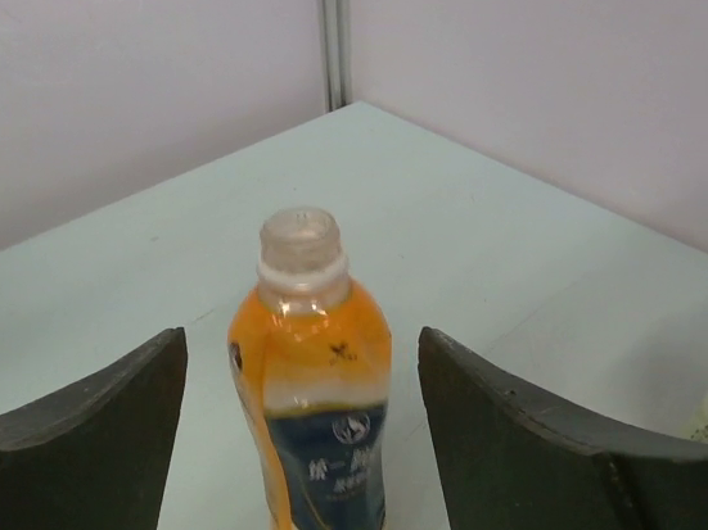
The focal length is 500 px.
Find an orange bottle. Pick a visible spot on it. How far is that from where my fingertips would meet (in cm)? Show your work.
Where the fingertips would meet: at (300, 340), depth ~ 14.9 cm
Orange bottle: at (309, 338), depth ~ 18.0 cm
Ahead = object depth - fingertip depth = 18.0 - 14.9 = 3.1 cm
Right of the fingertips ~ 0.3 cm
Down from the fingertips ~ 0.3 cm
Total distance = sqrt(ahead**2 + right**2 + down**2) = sqrt(3.1**2 + 0.3**2 + 0.3**2) = 3.1 cm
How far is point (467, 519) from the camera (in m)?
0.106
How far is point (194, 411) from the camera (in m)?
0.378
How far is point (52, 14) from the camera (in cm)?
51.9
